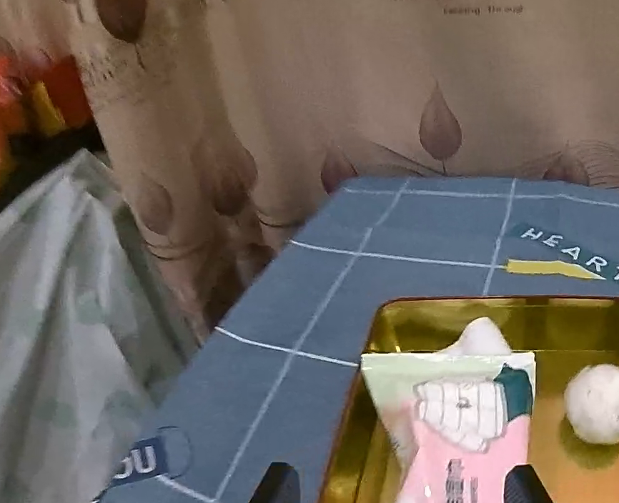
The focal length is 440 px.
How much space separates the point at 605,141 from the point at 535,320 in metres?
0.273

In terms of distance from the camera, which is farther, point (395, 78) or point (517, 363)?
point (395, 78)

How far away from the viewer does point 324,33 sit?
46.2cm

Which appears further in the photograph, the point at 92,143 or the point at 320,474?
the point at 92,143

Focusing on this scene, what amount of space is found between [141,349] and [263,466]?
0.502m

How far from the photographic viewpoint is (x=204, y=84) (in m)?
0.577

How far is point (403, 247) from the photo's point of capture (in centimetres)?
39.7

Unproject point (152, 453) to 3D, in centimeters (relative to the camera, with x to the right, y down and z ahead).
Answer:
(-11.4, 13.0, 26.7)

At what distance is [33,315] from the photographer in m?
0.558

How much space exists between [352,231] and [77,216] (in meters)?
0.443

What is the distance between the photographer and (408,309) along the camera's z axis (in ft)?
0.852

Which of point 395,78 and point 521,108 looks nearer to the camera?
point 521,108

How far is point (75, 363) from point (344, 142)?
1.635ft

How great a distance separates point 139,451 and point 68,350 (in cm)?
41.0

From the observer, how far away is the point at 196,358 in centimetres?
33.2

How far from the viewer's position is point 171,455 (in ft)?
0.873

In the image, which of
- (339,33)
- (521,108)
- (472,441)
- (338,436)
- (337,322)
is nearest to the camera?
(472,441)

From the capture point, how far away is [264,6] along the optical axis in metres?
0.447

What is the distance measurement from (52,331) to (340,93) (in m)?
0.518

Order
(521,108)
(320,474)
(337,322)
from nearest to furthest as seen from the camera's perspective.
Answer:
(320,474) → (337,322) → (521,108)

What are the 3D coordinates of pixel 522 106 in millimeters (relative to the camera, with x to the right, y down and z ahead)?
(208, -162, 402)

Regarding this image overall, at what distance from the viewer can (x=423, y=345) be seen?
0.267 metres

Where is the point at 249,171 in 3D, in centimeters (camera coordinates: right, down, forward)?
(-7.9, -10.3, 55.4)
